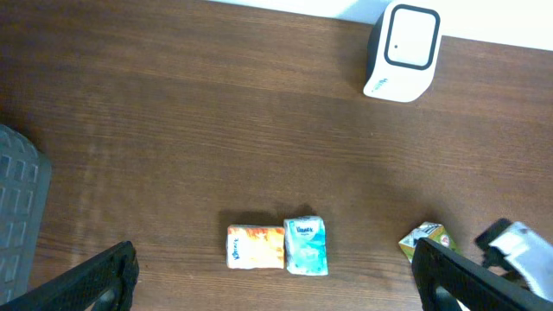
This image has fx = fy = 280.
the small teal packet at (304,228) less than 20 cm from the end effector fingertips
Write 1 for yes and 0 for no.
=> 0
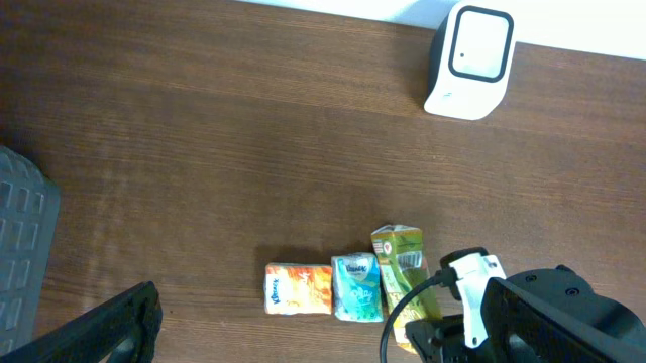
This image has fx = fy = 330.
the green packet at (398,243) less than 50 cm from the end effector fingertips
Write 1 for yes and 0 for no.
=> 1
